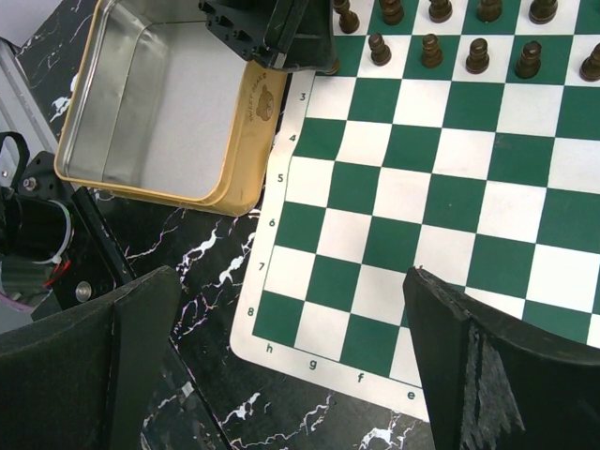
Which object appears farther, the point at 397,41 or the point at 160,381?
the point at 160,381

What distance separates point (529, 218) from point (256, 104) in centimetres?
21.4

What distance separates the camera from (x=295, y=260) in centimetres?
32.1

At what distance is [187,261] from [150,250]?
0.145ft

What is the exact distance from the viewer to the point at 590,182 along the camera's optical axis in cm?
25.3

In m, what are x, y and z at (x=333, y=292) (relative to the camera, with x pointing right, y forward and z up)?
(0.025, 0.305, -0.050)

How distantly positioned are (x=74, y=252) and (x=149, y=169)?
11.5cm

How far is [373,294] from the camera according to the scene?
293 mm

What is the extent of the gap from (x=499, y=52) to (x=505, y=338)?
0.906 ft

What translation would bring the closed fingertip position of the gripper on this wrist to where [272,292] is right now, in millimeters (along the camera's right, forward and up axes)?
(-18, 175, -35)

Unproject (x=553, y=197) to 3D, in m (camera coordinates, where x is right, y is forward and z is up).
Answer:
(0.165, 0.259, 0.018)

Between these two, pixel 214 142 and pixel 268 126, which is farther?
pixel 214 142

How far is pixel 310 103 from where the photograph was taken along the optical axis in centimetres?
34.0

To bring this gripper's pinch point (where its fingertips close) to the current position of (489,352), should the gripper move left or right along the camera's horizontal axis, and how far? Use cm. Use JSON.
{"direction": "right", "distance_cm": 4.3}

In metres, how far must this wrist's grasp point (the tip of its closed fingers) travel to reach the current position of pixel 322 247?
0.17

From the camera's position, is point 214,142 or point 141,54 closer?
point 214,142

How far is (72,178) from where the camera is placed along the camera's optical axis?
35.4 cm

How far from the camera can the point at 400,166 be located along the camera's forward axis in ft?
0.99

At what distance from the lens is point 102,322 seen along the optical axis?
95mm

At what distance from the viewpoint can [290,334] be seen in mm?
312

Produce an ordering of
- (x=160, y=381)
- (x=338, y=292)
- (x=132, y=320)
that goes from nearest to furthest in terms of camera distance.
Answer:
1. (x=132, y=320)
2. (x=338, y=292)
3. (x=160, y=381)

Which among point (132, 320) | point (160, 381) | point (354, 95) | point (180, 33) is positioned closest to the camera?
point (132, 320)

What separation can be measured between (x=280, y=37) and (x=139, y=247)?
24.4 centimetres

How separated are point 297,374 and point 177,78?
0.30m

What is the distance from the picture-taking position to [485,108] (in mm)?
286

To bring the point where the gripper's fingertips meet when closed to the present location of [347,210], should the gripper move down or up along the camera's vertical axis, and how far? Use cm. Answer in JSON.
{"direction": "up", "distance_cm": 3.0}

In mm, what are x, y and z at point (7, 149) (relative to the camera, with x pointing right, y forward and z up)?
(-346, 485, 89)
